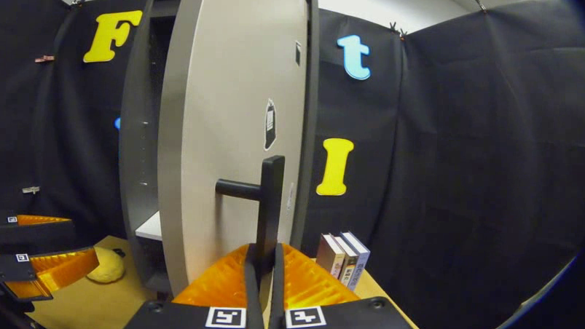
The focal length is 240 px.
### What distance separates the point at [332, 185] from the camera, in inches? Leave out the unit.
40.4

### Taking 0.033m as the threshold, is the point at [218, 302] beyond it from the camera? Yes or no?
yes

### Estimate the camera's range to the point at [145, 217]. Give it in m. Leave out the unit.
0.457

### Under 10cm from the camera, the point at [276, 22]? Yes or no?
no

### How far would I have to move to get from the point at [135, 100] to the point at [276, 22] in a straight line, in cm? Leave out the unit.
35.3

